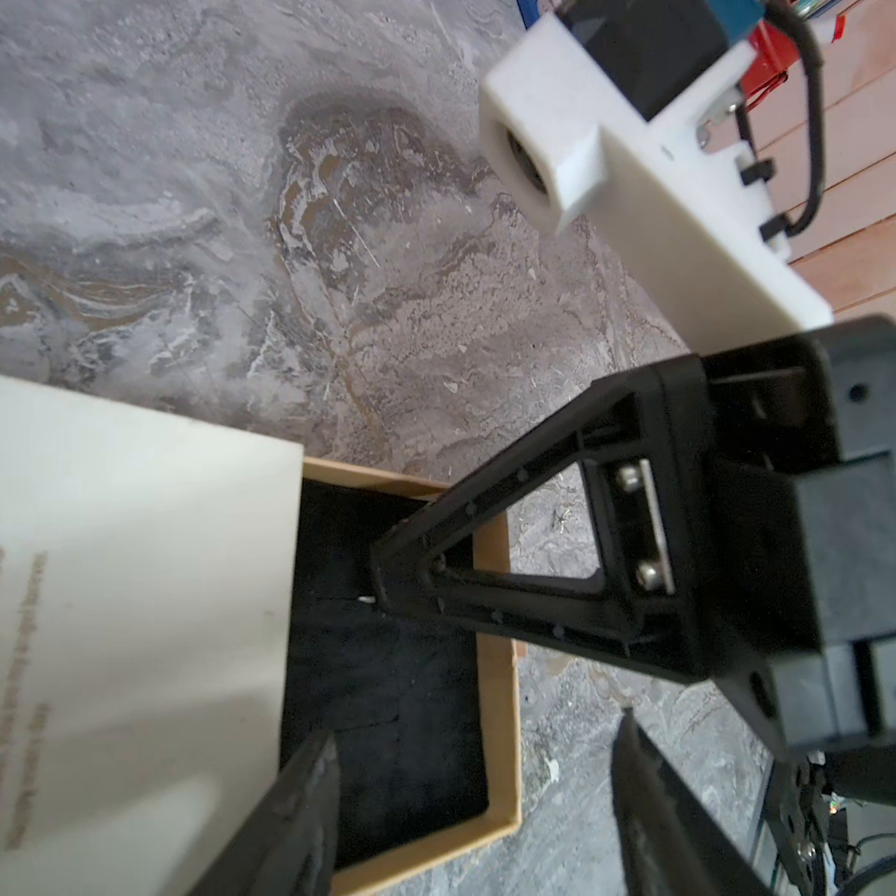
If a bug swapped left and right in a detector, which object would it wrongly call the right one, the earring @ <366, 599> or the cream sleeve @ <44, 582>? The cream sleeve
Could the gripper sweep through the whole left half of the photo and hit the cream sleeve @ <44, 582>? Yes
